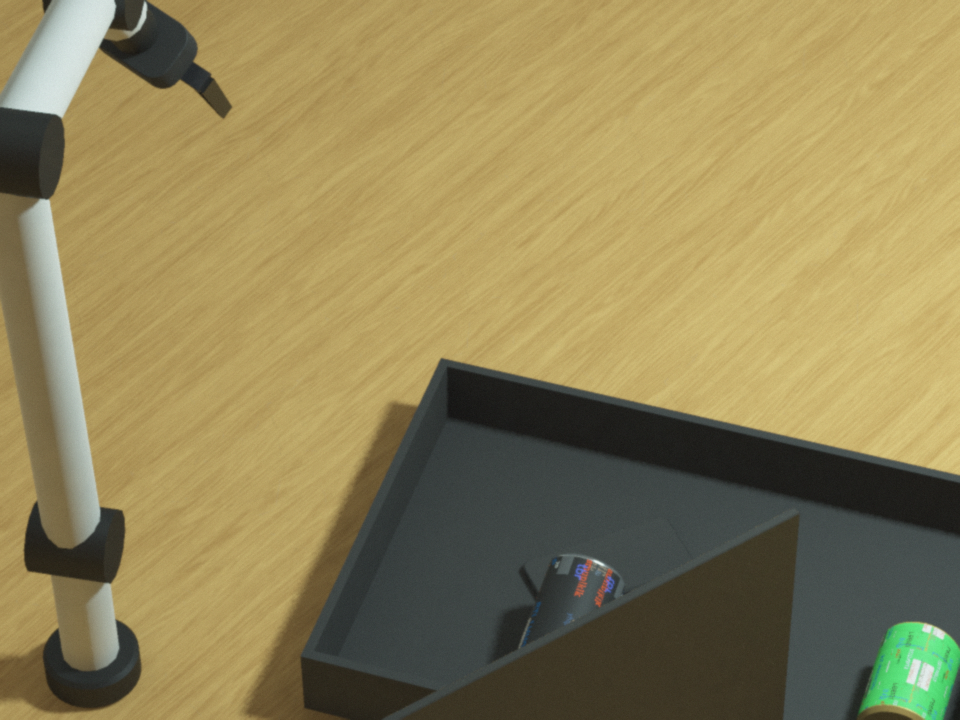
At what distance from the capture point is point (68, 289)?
3.58 m

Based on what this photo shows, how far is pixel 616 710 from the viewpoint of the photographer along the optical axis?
2777mm

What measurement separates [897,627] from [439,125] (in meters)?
0.89

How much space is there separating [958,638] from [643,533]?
31.8 centimetres

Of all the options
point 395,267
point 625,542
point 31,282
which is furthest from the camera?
point 395,267

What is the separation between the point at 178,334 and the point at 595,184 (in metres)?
0.49

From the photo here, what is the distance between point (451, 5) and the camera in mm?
3898

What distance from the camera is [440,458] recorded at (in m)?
3.40

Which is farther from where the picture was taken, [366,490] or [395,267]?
[395,267]

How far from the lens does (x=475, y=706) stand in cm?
265.7

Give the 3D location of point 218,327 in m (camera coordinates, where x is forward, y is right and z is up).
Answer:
(3.540, -0.269, 0.033)

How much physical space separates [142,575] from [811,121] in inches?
37.07

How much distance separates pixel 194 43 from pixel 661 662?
74.9 centimetres

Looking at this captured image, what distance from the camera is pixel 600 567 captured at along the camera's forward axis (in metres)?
3.18

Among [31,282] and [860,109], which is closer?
[31,282]

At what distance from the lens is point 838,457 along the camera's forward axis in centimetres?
330.4

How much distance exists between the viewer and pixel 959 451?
134.06 inches

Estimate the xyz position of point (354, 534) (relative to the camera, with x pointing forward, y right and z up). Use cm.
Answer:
(333.8, -12.2, -16.9)

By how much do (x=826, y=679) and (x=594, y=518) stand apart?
29.3 centimetres

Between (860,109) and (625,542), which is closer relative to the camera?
(625,542)

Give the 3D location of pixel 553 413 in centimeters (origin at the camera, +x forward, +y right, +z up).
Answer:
(338.9, 7.2, -5.3)

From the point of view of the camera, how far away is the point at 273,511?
3.36 meters

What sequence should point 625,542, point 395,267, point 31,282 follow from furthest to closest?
point 395,267 → point 625,542 → point 31,282
